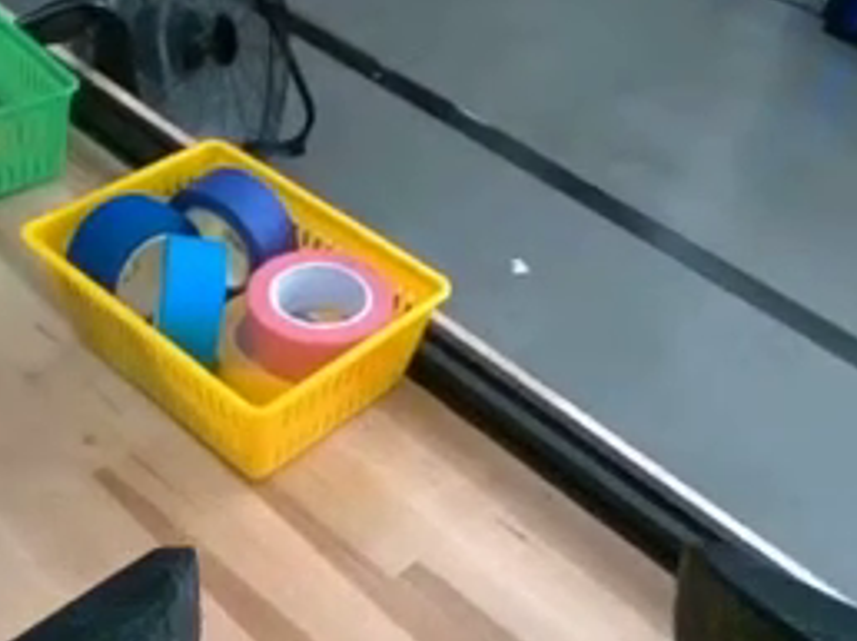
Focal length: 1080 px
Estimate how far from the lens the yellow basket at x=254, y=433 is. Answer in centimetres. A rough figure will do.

40 centimetres.

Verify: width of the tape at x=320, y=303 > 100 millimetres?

No.

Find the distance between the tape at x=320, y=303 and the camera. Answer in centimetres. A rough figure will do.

46 centimetres.

